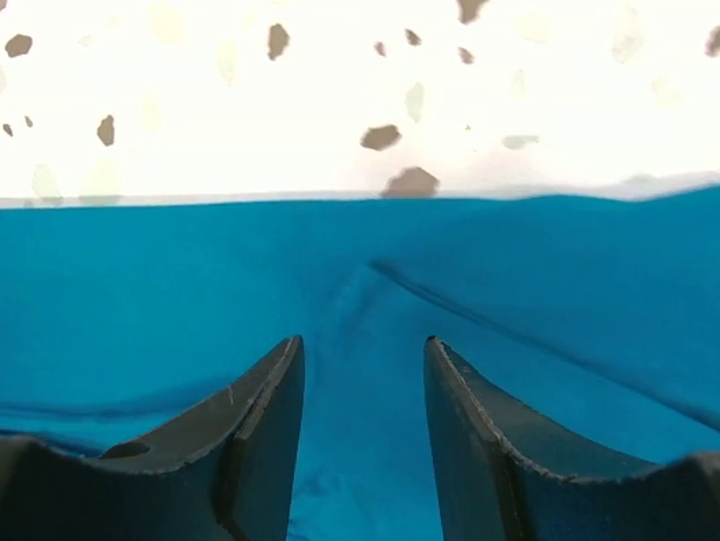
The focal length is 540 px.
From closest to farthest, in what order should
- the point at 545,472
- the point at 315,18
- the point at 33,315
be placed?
1. the point at 545,472
2. the point at 315,18
3. the point at 33,315

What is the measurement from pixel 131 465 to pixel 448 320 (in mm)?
146

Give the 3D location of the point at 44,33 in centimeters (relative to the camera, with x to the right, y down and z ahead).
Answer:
(-12.9, -9.7, 22.2)

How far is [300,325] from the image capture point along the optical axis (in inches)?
8.29

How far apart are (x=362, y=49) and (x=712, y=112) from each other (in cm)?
11.7

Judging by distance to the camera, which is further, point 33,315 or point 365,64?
point 33,315

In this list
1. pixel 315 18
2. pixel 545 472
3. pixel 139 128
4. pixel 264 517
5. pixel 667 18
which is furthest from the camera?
pixel 139 128

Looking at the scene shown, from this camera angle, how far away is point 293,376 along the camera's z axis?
12.7cm

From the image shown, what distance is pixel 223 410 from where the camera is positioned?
9.3cm

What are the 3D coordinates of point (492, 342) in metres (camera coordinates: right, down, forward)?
(0.048, 0.026, 0.193)

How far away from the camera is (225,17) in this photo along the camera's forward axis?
202 millimetres

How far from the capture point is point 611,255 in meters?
0.179

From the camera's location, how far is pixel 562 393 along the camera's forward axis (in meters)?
0.191

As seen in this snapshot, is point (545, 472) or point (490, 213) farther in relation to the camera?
point (490, 213)

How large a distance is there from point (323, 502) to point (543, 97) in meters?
0.176

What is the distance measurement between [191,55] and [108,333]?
4.81 inches

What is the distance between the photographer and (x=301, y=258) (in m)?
0.206

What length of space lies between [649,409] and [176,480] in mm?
181

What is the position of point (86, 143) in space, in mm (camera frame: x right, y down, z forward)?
(-115, -53, 226)

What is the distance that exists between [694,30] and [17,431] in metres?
0.326

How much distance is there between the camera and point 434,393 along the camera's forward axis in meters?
0.127

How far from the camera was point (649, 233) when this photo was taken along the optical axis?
6.91 inches
